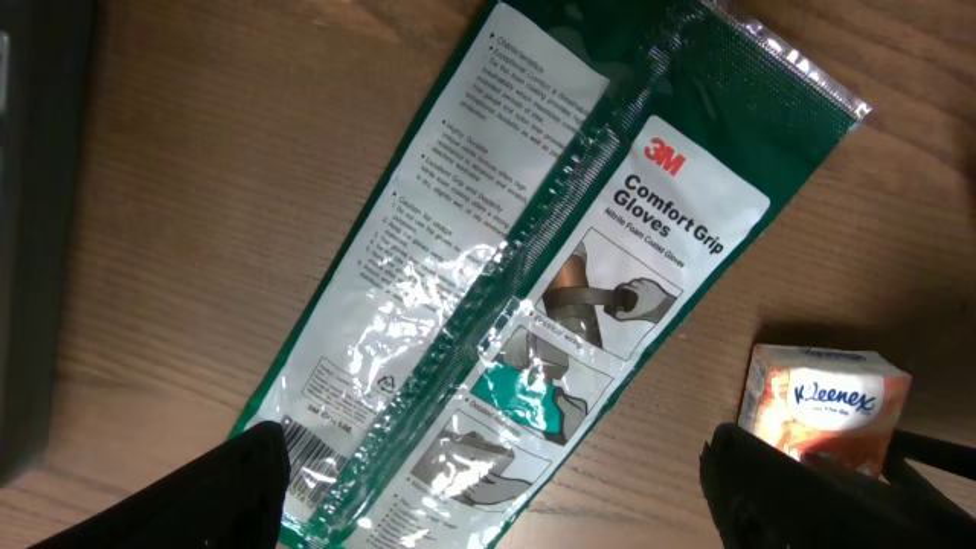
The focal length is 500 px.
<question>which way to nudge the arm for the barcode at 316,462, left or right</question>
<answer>left</answer>
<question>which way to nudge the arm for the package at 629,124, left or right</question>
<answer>right</answer>
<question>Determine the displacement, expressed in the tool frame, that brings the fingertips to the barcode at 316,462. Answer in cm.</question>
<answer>7.9 cm left / 10.3 cm down / 9.3 cm forward</answer>
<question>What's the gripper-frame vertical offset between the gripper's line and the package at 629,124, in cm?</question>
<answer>4.3 cm up</answer>
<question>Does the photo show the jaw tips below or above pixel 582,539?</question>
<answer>above</answer>
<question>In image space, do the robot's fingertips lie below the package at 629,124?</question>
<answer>yes</answer>
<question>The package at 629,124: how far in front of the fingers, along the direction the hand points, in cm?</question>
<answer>11.4 cm</answer>
